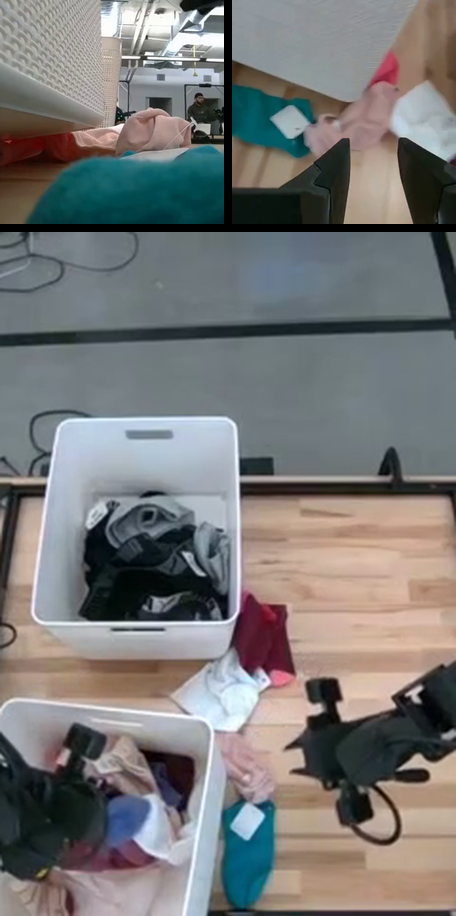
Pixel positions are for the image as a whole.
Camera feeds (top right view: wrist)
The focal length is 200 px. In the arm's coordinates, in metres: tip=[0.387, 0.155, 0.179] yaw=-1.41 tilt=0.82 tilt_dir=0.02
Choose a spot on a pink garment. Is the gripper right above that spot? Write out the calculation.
Pink garment: at (360, 121)
Spot straight below the gripper: (342, 185)
Error right in the picture ≈ 0.022 m
Error up in the picture ≈ 0.085 m
Picture right, in the arm's axes = (cos(yaw), sin(yaw)) = (cos(-1.41), sin(-1.41)) = (0.160, -0.987)
Picture up, in the arm's axes = (-sin(yaw), cos(yaw)) = (0.987, 0.160)
Move = error right · picture right + error up · picture up = 0.022 · (0.160, -0.987) + 0.085 · (0.987, 0.160) = (0.087, -0.008) m
Goal = tip + move = (0.387, 0.155) + (0.087, -0.008) = (0.474, 0.147) m
Distance to move = √(0.087² + (-0.008)²) = 0.087 m
Lined up (within 0.02 m)? 0.087 ≥ 0.02, so no
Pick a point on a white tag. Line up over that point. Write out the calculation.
White tag: at (290, 121)
Spot straight below the gripper: (342, 185)
Error right in the picture ≈ -0.074 m
Error up in the picture ≈ 0.078 m
Picture right, in the arm's axes = (cos(yaw), sin(yaw)) = (cos(-1.41), sin(-1.41)) = (0.160, -0.987)
Picture up, in the arm's axes = (-sin(yaw), cos(yaw)) = (0.987, 0.160)
Move = error right · picture right + error up · picture up = -0.074 · (0.160, -0.987) + 0.078 · (0.987, 0.160) = (0.065, 0.086) m
Goal = tip + move = (0.387, 0.155) + (0.065, 0.086) = (0.452, 0.241) m
Distance to move = √(0.065² + 0.086²) = 0.108 m
Already lined up (within 0.02 m)? 0.108 ≥ 0.02, so no
